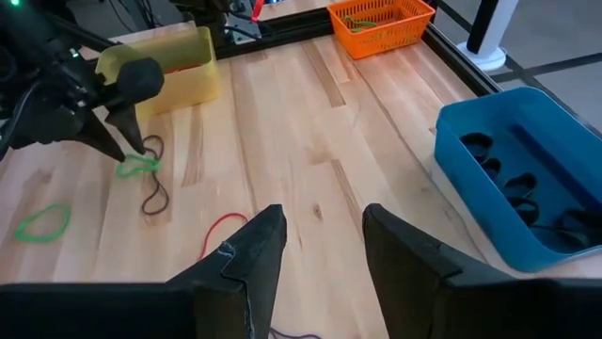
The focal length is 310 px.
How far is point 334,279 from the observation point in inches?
12.03

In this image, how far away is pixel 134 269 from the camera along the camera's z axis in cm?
33.3

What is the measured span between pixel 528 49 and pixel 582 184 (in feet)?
6.45

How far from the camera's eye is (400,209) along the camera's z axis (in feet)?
1.13

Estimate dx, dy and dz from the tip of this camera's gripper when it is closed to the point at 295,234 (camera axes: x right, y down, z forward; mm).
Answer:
(-14, 57, 231)

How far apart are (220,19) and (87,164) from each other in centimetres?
32.0

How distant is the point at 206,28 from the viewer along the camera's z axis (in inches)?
20.71

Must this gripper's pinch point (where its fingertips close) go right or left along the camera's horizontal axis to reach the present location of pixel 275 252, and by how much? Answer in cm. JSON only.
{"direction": "left", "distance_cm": 1.7}

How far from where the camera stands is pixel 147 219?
1.218ft

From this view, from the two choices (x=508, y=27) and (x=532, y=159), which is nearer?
(x=532, y=159)

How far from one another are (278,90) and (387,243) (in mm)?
443

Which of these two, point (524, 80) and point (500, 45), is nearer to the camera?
point (524, 80)

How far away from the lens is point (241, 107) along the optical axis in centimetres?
48.3

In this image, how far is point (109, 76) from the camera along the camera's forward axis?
492mm

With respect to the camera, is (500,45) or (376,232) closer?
(376,232)

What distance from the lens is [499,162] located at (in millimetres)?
346

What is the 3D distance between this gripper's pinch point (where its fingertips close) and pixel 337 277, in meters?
0.22

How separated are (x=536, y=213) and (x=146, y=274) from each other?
40.6cm

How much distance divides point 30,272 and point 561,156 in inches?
23.99

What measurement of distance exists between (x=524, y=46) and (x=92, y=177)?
2283 mm

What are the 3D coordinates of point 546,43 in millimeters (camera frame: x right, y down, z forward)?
(1484, -737, 1825)

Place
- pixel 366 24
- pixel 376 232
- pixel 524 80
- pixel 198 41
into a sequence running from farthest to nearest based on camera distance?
1. pixel 524 80
2. pixel 366 24
3. pixel 198 41
4. pixel 376 232

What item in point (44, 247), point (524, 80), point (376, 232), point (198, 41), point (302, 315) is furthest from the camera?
point (524, 80)

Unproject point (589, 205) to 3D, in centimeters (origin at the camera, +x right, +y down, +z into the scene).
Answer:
(30.1, 4.1, 31.5)

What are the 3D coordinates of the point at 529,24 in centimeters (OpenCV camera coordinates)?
(149.1, -92.3, 196.8)

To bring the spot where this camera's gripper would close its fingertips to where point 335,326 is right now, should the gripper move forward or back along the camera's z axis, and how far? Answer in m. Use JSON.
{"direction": "forward", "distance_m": 0.170}

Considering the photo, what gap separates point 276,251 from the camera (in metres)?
0.09
